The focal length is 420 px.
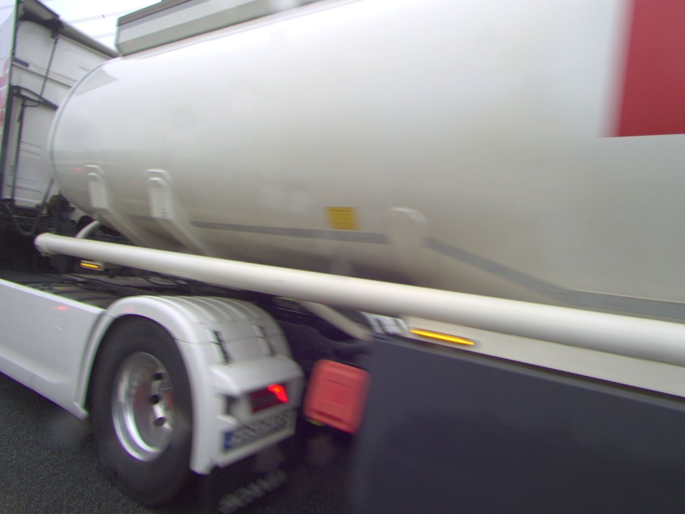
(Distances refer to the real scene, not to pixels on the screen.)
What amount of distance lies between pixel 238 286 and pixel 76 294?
6.89ft

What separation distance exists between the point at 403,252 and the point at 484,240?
444 millimetres

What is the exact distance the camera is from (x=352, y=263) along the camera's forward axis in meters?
2.22

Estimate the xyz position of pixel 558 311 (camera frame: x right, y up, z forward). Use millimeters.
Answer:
(708, -170, 1343)

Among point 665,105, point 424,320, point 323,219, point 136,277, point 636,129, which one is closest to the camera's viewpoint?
point 665,105

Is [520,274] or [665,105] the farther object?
[520,274]

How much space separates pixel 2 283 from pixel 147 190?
220 centimetres

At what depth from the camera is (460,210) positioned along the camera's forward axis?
63.0 inches

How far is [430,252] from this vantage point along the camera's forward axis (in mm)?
1750

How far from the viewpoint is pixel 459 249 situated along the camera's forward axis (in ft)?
5.44

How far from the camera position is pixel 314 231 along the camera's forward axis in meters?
2.21

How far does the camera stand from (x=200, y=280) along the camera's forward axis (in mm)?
2434

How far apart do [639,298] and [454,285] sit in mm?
716

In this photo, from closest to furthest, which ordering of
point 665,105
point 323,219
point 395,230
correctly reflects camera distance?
1. point 665,105
2. point 395,230
3. point 323,219

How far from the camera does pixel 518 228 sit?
62.3 inches

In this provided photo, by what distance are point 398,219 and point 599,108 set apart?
30.6 inches

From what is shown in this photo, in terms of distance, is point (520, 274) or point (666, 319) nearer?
point (666, 319)

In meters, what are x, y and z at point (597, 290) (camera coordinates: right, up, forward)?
(0.86, -0.11, 1.38)

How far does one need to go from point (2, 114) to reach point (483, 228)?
4.57 metres

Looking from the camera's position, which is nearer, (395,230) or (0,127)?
(395,230)

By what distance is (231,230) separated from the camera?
8.46 feet

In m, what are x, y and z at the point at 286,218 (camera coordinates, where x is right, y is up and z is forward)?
(-0.30, 0.20, 2.26)

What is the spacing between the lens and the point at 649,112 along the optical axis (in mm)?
1126
